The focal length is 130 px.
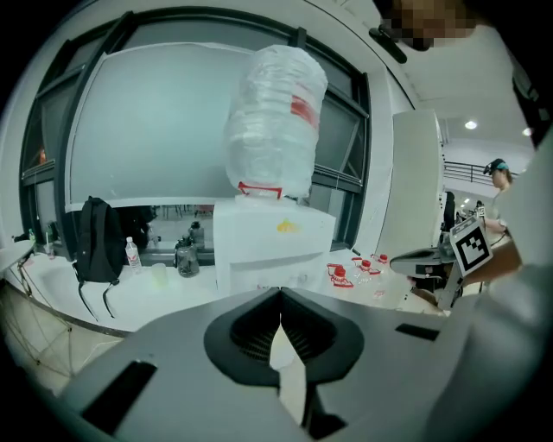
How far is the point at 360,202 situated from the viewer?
1.214m

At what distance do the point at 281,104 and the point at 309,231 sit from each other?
0.290m

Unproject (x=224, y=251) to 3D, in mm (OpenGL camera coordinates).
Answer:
(-99, -55, -228)

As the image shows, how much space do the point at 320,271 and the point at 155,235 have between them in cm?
109.4

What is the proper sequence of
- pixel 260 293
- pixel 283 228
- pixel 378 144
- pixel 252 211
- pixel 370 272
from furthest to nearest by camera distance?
pixel 378 144
pixel 370 272
pixel 283 228
pixel 252 211
pixel 260 293

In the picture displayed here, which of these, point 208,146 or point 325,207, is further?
point 325,207

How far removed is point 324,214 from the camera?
31.9 cm

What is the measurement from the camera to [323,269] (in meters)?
0.372

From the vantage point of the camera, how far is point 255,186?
27.4 cm

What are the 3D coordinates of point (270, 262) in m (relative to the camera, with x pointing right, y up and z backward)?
(-0.017, -0.096, -0.304)

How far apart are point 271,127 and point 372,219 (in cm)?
129.8

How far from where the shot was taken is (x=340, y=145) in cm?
113.3

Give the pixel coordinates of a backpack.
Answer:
[96, 237]

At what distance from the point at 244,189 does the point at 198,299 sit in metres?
0.573

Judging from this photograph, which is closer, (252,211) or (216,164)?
(252,211)

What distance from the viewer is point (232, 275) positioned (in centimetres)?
25.1

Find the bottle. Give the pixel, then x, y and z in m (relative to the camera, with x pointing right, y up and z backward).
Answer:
[275,122], at (-0.005, 0.206, -0.232)

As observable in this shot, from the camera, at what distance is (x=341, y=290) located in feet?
2.067

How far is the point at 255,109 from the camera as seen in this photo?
0.743 feet
